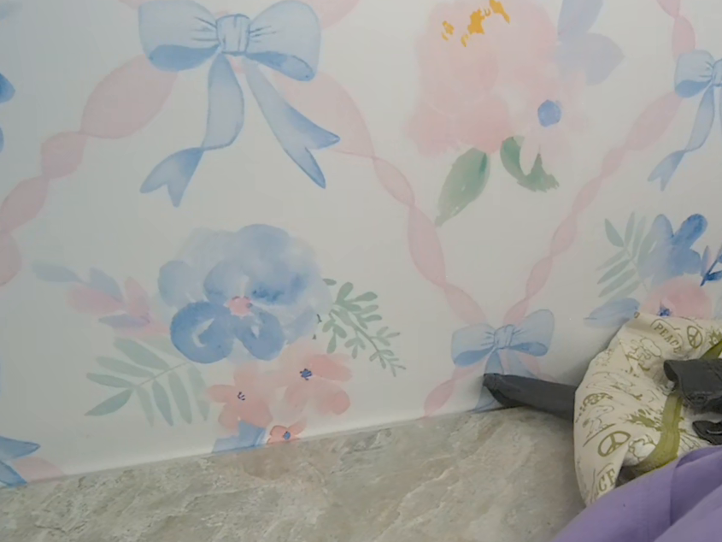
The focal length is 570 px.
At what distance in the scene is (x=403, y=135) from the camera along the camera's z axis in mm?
596

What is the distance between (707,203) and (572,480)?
0.412 m

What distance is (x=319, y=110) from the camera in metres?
0.573

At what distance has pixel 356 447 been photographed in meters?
0.618

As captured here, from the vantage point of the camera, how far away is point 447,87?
59.1 cm

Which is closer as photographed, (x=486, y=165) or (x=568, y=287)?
(x=486, y=165)

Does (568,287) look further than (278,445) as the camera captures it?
Yes

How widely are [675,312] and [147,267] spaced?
0.657 meters

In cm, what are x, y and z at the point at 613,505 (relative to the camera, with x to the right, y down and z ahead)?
(19.1, 16.7, 39.8)

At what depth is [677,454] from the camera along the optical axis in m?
0.420

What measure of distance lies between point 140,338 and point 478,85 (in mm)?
404

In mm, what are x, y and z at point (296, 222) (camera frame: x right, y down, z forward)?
(-57, -43, 599)

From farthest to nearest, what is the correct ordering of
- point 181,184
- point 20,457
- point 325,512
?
1. point 20,457
2. point 181,184
3. point 325,512

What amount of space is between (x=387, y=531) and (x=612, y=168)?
0.461 metres

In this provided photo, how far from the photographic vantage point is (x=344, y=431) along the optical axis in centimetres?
67.0

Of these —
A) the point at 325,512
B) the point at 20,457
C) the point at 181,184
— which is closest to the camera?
the point at 325,512

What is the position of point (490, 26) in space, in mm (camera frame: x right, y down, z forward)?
(135, -231, 581)

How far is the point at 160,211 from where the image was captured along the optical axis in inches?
22.45

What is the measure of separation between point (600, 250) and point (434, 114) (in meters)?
0.273

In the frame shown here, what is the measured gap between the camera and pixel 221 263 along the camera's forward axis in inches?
23.38

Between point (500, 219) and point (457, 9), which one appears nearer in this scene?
point (457, 9)

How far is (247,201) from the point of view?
583 mm

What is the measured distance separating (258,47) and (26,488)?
41.9 cm
